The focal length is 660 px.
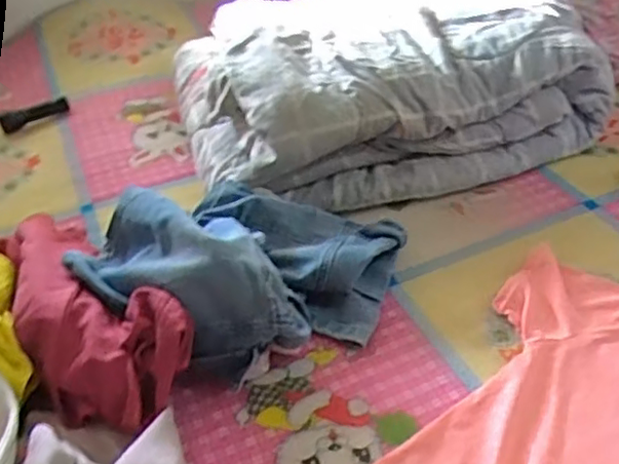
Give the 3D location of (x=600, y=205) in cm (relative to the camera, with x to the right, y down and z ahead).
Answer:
(38.8, -3.5, 87.2)

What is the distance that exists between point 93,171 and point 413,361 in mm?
612

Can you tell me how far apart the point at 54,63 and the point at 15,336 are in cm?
78.0

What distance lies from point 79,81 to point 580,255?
936 millimetres

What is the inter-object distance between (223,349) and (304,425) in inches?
4.29

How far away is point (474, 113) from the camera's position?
35.32 inches

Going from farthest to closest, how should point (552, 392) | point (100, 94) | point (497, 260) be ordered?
1. point (100, 94)
2. point (497, 260)
3. point (552, 392)

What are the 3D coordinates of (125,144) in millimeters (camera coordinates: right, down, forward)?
(-299, -143, 1096)

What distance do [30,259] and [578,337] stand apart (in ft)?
1.995

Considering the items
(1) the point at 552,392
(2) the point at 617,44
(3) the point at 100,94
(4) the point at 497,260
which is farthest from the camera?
(3) the point at 100,94

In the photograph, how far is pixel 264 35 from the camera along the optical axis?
0.962 m

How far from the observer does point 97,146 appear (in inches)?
43.13

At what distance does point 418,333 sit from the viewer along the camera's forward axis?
28.53 inches

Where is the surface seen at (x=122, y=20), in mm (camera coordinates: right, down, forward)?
(-393, -446, 1416)

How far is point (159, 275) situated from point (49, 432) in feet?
0.564

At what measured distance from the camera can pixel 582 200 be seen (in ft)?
2.894

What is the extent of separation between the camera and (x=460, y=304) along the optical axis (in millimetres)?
752

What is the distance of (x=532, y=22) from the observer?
93.2cm

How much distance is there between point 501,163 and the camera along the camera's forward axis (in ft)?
3.083

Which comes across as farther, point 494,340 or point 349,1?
point 349,1

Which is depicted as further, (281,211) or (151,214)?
(281,211)

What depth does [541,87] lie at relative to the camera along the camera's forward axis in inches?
35.74

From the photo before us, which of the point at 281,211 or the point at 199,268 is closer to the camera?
the point at 199,268
